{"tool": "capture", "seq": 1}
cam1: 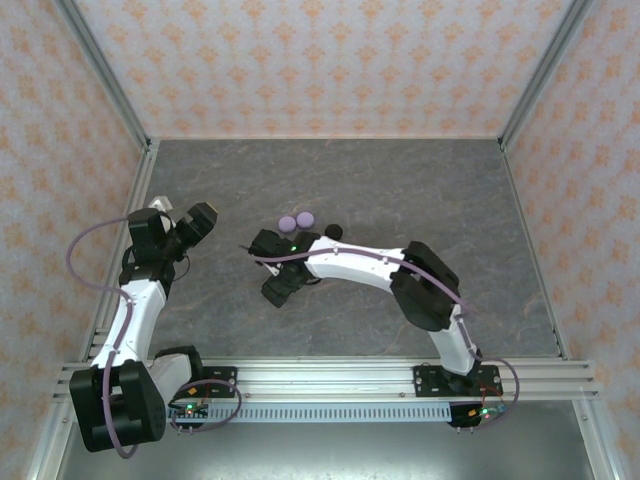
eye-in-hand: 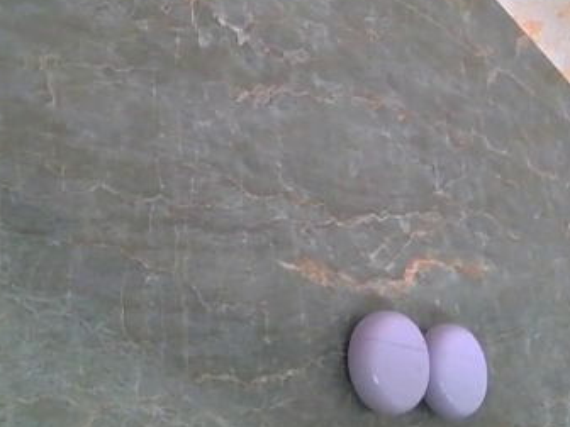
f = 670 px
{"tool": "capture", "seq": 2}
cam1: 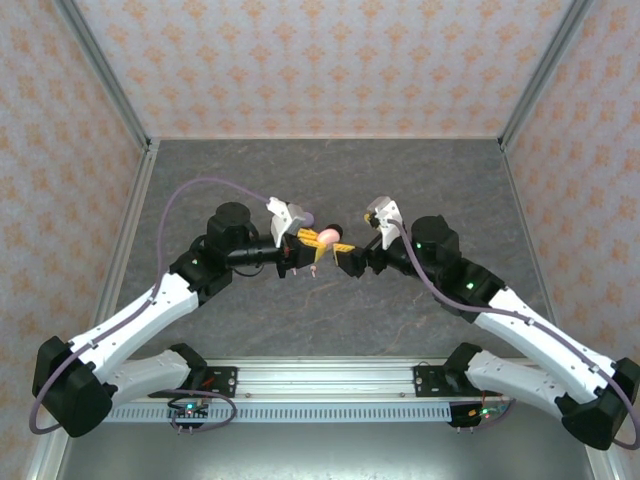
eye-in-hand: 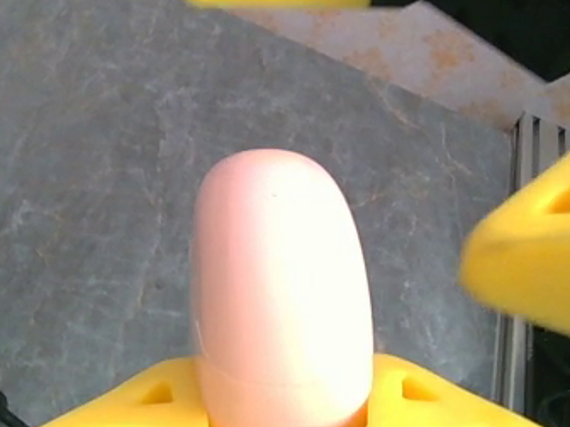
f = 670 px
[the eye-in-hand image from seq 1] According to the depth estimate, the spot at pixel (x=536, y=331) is 0.467 m from the camera.
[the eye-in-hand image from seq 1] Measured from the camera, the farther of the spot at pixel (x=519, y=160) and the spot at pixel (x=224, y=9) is the spot at pixel (x=519, y=160).
